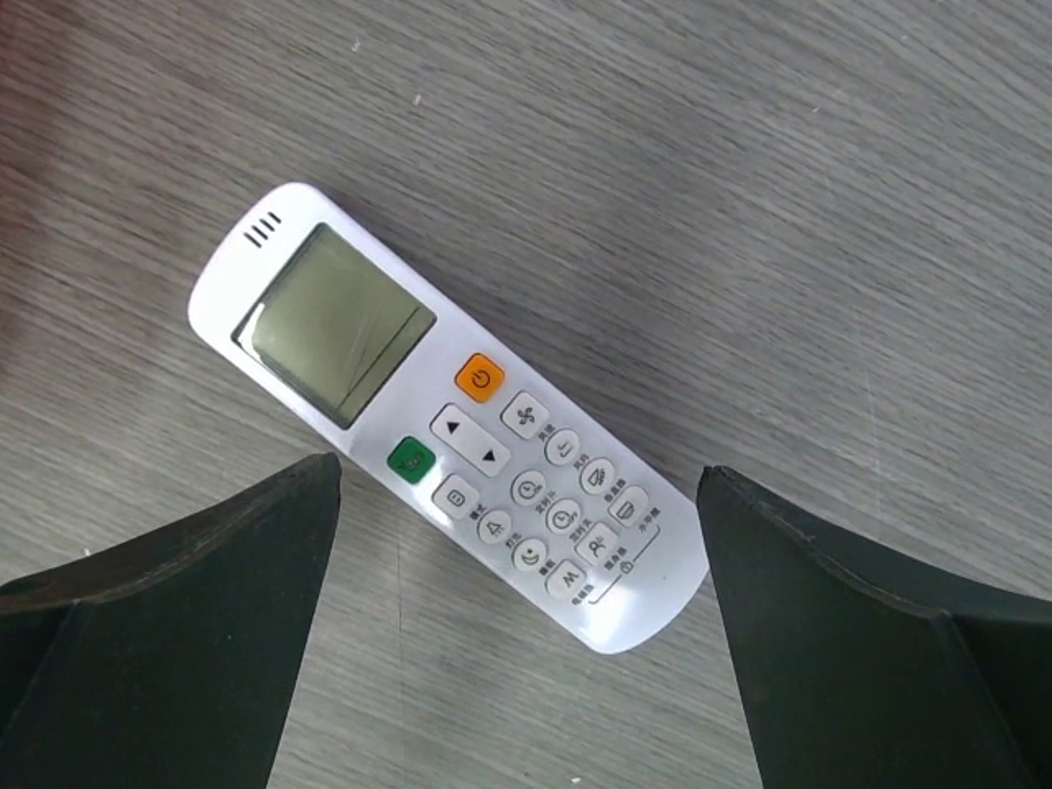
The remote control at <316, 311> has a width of 4.5 cm.
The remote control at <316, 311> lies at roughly 15.3 cm from the camera.
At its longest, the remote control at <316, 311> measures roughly 14.3 cm.
